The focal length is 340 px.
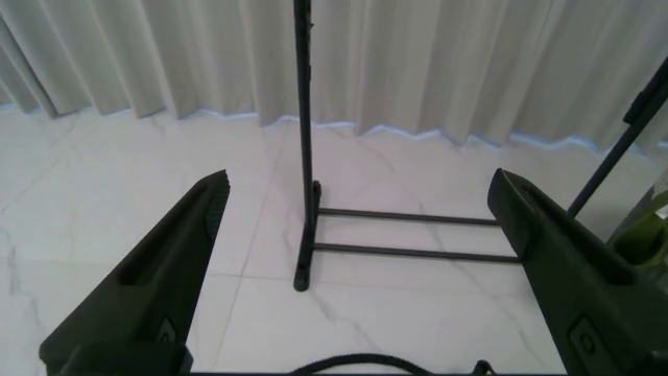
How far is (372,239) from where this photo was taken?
3.345 feet

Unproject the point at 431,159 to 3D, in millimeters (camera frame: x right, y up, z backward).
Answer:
(391, 119, -1331)

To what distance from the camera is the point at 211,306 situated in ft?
2.734

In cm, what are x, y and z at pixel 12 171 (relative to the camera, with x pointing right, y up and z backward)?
(-112.3, 6.2, -116.8)

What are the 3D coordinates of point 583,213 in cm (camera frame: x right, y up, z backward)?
(85.3, -8.2, -113.4)

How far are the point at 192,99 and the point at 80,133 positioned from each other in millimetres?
458

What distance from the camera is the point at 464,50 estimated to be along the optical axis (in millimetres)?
1233

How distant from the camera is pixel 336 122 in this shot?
4.821 feet

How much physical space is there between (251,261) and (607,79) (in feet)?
4.757

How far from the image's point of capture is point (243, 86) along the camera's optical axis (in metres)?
1.398

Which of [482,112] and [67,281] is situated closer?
[67,281]

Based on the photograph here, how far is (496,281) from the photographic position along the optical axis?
3.027ft

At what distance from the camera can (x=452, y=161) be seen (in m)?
1.325

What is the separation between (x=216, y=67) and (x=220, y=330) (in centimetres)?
100.2

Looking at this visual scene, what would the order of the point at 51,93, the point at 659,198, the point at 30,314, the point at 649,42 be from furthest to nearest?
the point at 51,93 → the point at 649,42 → the point at 30,314 → the point at 659,198

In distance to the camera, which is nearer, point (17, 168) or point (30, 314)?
point (30, 314)

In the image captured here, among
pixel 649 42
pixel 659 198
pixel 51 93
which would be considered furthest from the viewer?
pixel 51 93

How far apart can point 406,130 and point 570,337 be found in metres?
1.374

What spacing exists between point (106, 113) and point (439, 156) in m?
1.429

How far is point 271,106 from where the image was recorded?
4.620ft

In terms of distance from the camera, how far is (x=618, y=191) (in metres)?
1.233

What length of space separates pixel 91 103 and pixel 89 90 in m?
0.098

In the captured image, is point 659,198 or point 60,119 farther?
point 60,119
